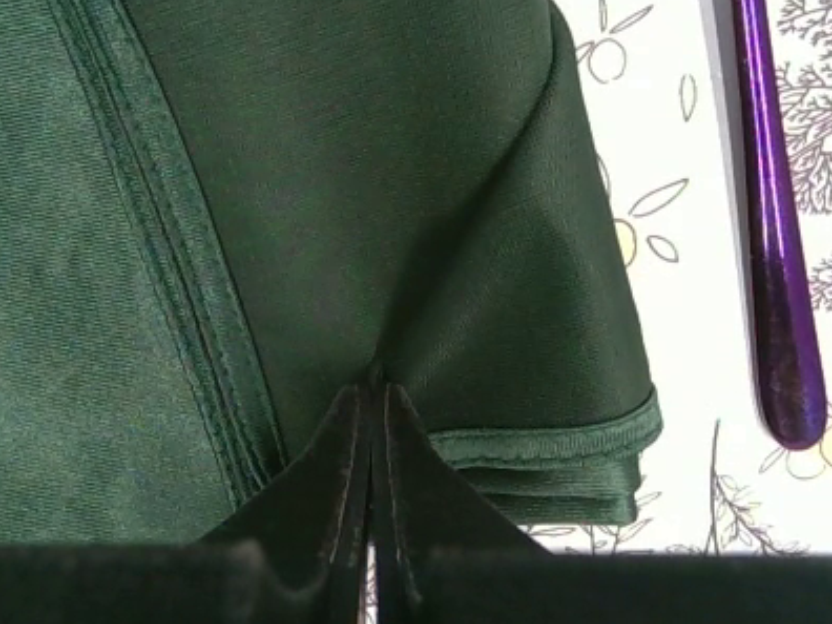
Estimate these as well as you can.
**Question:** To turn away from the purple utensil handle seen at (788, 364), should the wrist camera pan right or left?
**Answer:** left

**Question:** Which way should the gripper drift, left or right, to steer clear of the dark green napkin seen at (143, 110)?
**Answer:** right

